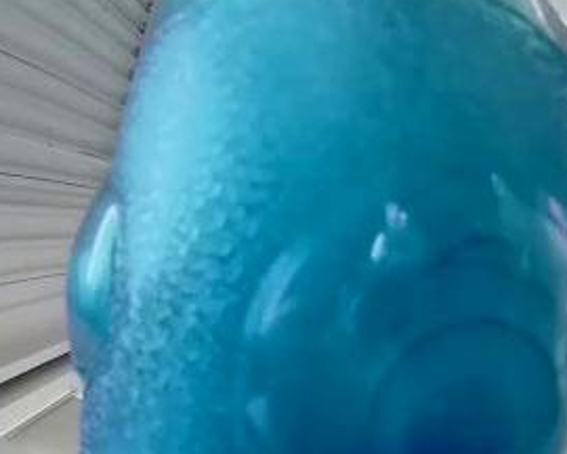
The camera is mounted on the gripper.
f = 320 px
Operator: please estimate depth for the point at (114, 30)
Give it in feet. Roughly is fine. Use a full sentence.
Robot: The photo places the point at (114, 30) at a depth of 8 ft.
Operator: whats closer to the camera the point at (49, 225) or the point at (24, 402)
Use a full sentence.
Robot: The point at (49, 225) and the point at (24, 402) differ in depth, and the closer of them is the point at (24, 402).
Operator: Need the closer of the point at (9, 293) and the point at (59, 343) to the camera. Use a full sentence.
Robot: Out of the point at (9, 293) and the point at (59, 343), closest to the camera is the point at (9, 293).
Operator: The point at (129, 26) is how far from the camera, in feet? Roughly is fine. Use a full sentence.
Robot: The point at (129, 26) appears at a camera distance of 8 ft.
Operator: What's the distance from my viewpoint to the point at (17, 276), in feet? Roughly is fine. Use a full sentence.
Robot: Seen from the camera, the point at (17, 276) lies at a depth of 6 ft.
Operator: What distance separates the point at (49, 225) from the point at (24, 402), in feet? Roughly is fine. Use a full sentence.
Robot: The distance separating the point at (49, 225) and the point at (24, 402) is roughly 4 ft.
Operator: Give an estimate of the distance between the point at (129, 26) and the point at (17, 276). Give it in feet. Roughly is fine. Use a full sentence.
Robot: The point at (129, 26) and the point at (17, 276) are 8 ft apart.
